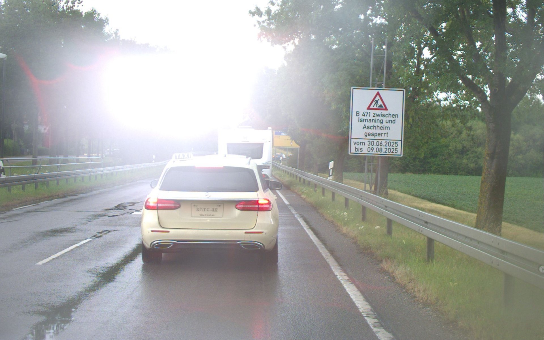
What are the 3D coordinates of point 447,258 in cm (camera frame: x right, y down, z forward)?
(255, 131, 1398)

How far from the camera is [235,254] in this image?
12.2 meters

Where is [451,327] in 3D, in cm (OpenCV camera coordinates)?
(159, 140, 853)

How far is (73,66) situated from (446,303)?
60.8 meters

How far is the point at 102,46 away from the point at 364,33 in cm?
4300

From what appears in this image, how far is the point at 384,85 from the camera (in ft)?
123

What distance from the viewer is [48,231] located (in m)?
18.8

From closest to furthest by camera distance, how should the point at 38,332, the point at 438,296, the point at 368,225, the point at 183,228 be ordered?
the point at 38,332 < the point at 438,296 < the point at 183,228 < the point at 368,225

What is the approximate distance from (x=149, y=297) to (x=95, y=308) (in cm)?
98

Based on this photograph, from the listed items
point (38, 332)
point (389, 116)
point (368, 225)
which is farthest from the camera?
point (389, 116)

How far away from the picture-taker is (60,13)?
6759cm

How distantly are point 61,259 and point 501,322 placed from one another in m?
7.38

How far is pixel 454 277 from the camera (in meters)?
11.2

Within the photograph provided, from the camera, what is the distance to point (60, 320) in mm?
8833

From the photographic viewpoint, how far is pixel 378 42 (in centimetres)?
3859

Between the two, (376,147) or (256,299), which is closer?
(256,299)

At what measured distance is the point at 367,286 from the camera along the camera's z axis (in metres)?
11.2

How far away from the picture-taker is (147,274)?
12.2 m

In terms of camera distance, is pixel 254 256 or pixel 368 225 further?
pixel 368 225

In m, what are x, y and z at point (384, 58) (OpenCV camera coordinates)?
(5.07, -4.76, 43.11)

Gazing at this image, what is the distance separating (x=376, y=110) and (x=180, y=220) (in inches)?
963

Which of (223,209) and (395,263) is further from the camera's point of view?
(395,263)

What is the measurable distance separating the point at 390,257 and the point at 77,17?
5794cm
